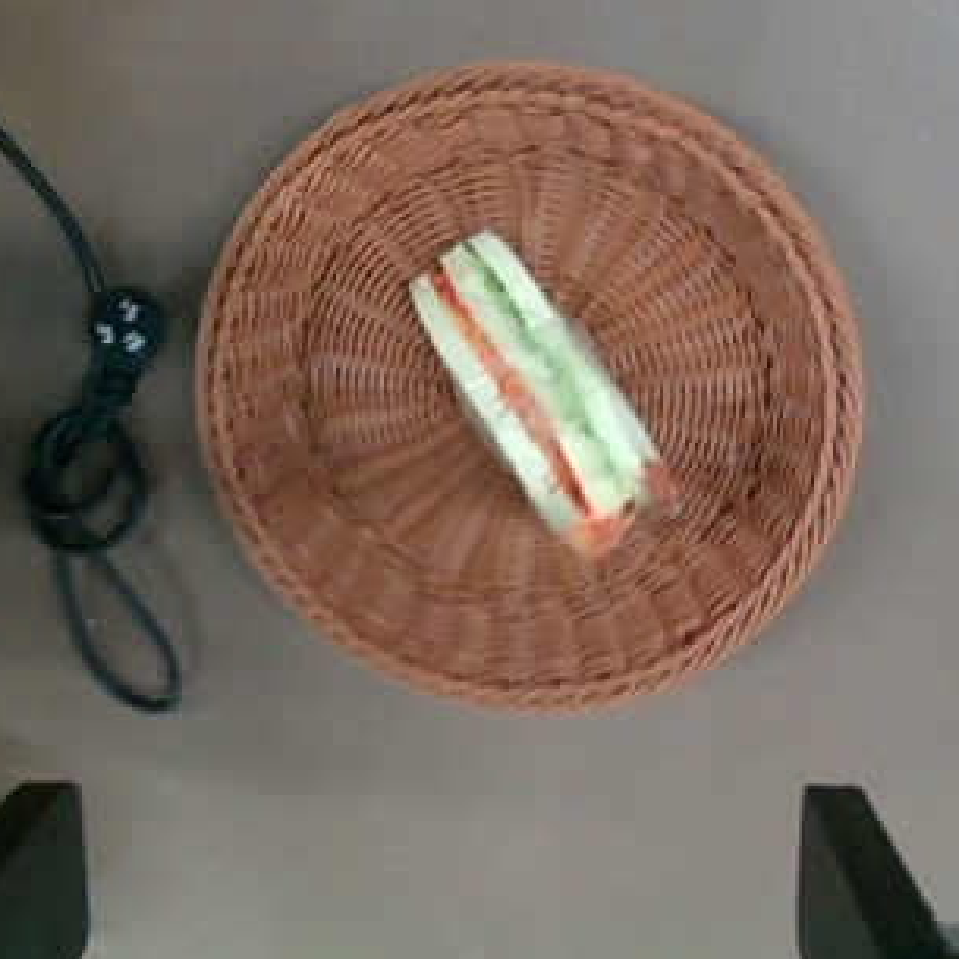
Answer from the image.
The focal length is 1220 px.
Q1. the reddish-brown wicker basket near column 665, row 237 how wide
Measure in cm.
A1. It measures about 29.1 cm.

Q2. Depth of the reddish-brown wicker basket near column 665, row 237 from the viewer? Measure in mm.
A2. The depth is 544 mm.

